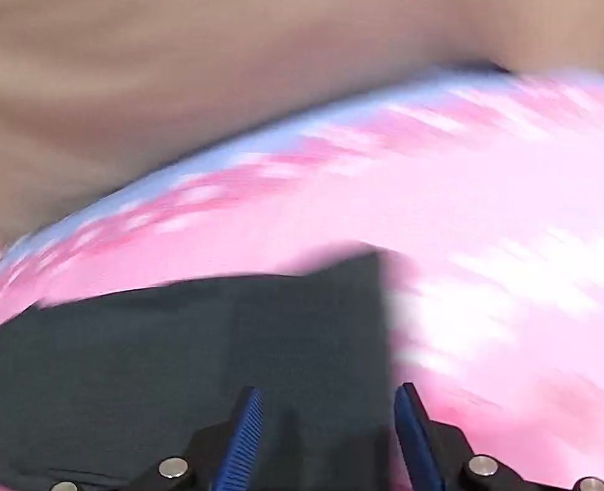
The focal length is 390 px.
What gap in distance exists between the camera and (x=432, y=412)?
15.7 centimetres

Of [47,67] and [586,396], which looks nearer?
[586,396]

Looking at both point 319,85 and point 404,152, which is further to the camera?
point 319,85

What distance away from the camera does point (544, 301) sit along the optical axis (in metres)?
0.183

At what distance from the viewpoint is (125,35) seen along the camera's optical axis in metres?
0.386

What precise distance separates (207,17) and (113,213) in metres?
0.324

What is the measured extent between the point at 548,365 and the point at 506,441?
0.047 m

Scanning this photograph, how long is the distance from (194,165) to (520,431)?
0.539m

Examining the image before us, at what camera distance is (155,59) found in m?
0.416

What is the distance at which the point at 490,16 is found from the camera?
0.388m

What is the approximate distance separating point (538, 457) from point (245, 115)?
50.5cm

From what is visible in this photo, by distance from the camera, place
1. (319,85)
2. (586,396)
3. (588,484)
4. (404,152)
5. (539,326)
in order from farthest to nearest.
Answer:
1. (319,85)
2. (404,152)
3. (539,326)
4. (586,396)
5. (588,484)

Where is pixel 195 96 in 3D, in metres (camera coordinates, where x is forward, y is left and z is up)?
(0.468, 0.141, 0.199)

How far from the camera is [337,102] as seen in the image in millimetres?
522

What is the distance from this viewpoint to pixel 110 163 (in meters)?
0.554

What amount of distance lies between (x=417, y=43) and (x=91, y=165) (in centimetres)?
52.0

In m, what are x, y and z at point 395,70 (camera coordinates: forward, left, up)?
(0.490, -0.126, 0.250)

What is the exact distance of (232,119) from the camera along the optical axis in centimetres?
51.3

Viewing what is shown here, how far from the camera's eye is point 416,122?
16.43 inches

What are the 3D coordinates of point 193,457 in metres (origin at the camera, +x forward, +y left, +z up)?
(0.077, 0.026, -0.048)

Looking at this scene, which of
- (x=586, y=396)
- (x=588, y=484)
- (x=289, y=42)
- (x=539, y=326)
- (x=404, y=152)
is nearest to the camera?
(x=588, y=484)

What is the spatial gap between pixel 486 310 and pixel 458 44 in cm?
42.2
